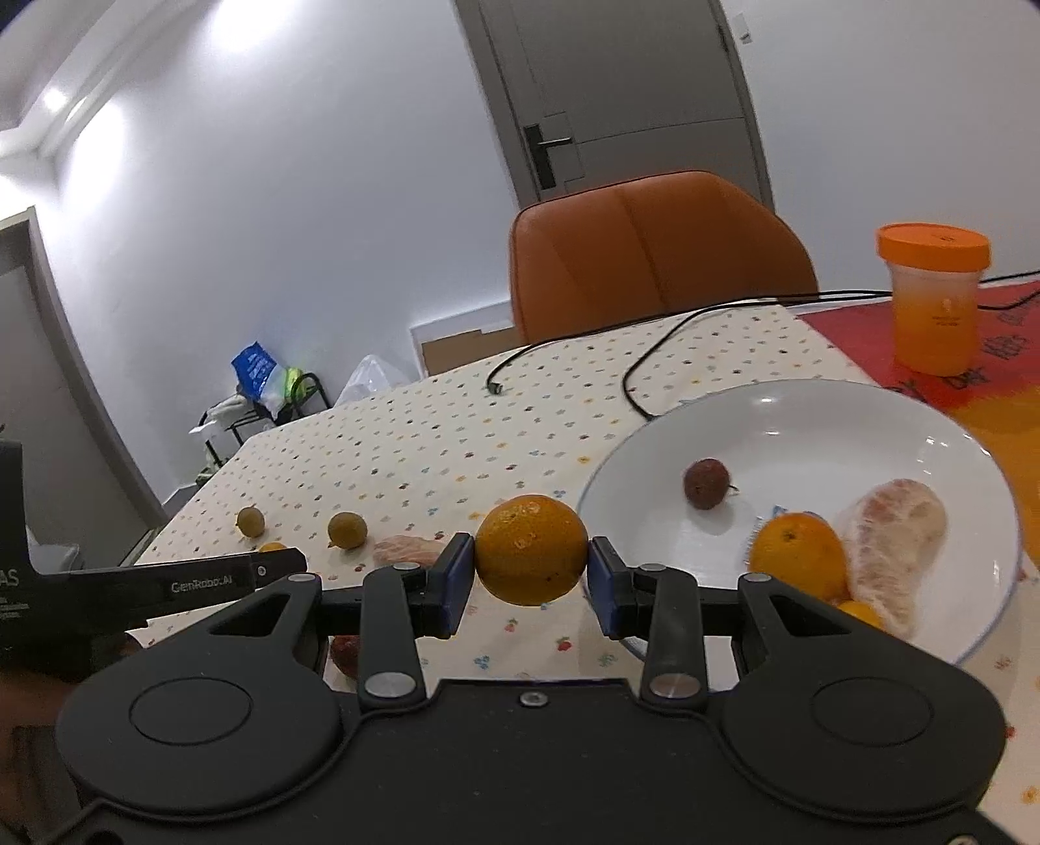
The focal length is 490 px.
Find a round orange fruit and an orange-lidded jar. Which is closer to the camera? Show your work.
Round orange fruit: at (532, 544), depth ≈ 12.3 cm
Orange-lidded jar: at (936, 265), depth ≈ 23.5 cm
Comparison: 12.3 < 23.5
Closer to the camera: round orange fruit
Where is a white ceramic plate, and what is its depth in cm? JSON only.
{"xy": [806, 444], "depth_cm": 24.4}
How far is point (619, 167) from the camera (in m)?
1.441
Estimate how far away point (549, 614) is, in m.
0.217
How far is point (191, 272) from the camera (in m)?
1.676
